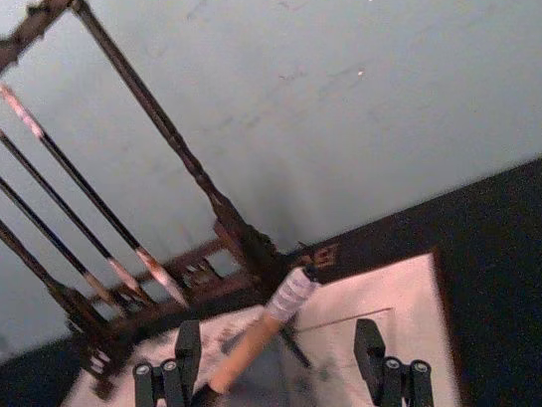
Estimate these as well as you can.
distance from the surface at 533,352 to the surface at 497,3 is roughly 27 cm
The distance from the camera to the surface at 484,307 comes out to 27 cm.
Between the surface at 60,362 and the surface at 276,70, the one closer to the camera is the surface at 276,70.
